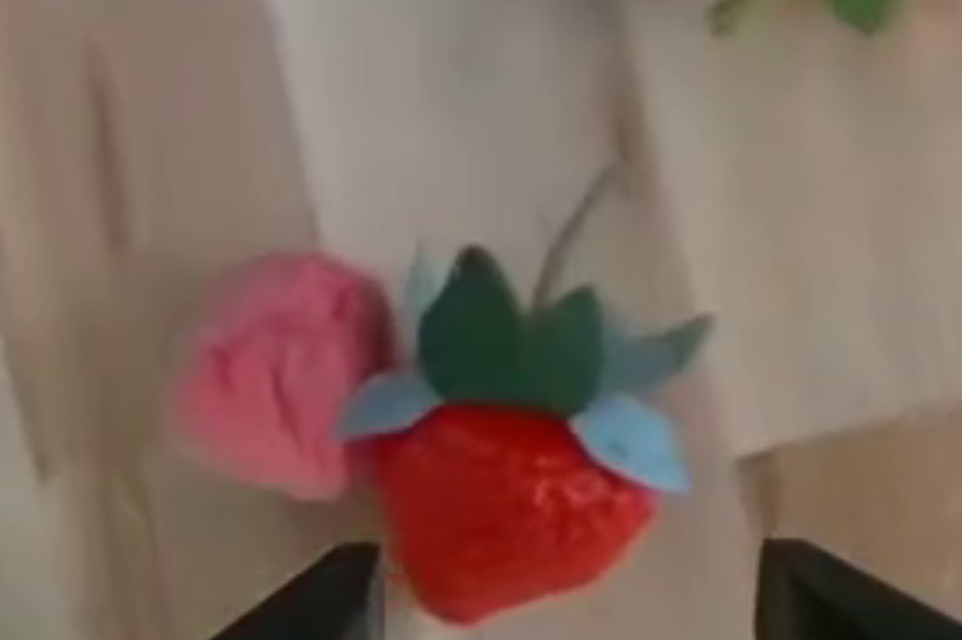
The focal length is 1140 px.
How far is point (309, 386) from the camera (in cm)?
12.4
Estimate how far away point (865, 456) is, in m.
0.14
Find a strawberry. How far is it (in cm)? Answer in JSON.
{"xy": [519, 456], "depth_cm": 11.7}
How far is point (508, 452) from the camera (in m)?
0.12
